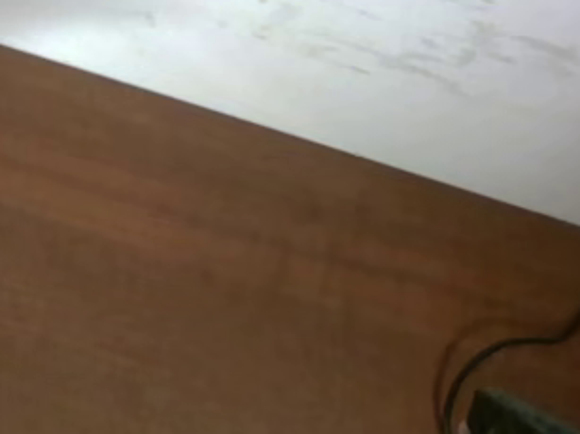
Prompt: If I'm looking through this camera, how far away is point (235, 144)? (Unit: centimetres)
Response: I'd say 56.2 cm.

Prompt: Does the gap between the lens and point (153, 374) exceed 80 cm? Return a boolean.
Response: False

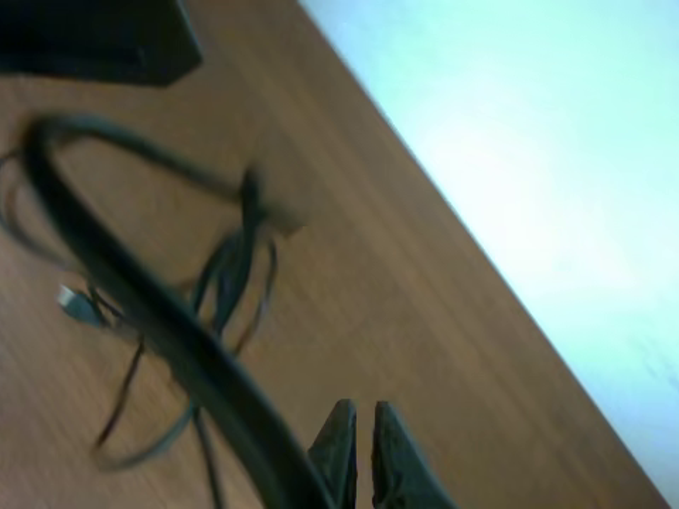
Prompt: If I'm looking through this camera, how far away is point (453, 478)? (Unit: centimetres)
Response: I'd say 52.4 cm.

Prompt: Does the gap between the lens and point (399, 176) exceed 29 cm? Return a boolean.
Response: True

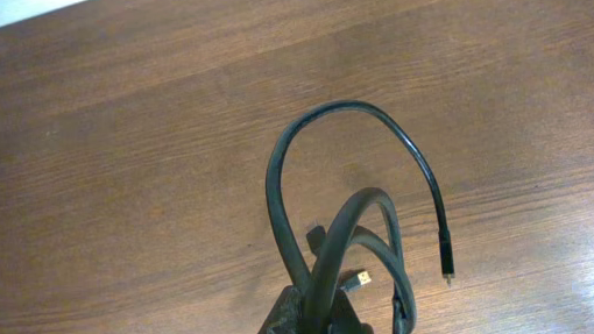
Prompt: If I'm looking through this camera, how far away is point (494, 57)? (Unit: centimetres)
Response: I'd say 44.2 cm.

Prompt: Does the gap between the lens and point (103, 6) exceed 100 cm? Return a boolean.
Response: False

